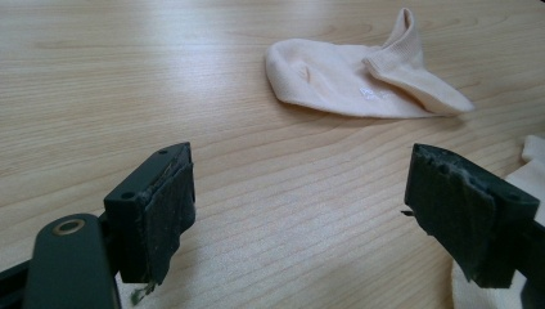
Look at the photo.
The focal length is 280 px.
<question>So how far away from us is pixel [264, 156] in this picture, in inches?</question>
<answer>5.6 inches</answer>
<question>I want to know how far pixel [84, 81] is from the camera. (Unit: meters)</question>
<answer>0.149 meters</answer>
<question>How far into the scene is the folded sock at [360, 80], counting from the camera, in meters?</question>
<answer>0.201 meters</answer>
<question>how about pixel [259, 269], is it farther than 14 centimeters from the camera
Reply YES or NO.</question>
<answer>NO</answer>
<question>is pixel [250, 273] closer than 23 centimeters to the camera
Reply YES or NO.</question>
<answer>YES</answer>
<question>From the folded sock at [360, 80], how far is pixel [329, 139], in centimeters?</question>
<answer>7.0 centimeters</answer>
